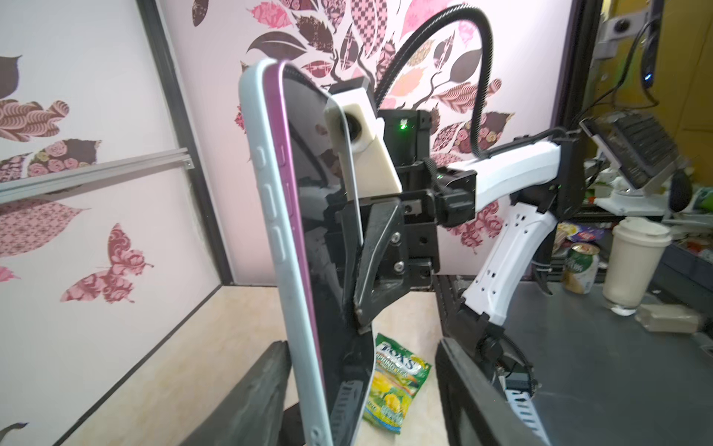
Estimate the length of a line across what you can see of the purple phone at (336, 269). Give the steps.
Real size ~ 13.7 cm
Edges: (296, 68), (363, 405)
Size in pixels = sqrt((363 - 296)**2 + (405 - 68)**2) = 344 px
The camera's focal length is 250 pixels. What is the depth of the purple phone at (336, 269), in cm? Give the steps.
Distance from the camera = focal length * real size / size in pixels = 250 * 13.7 / 344 = 10.0 cm
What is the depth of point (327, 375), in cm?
8.9
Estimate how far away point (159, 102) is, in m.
0.700
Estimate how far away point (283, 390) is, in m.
0.087
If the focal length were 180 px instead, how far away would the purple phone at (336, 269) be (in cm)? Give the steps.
Distance from the camera = focal length * real size / size in pixels = 180 * 13.7 / 344 = 7.2 cm
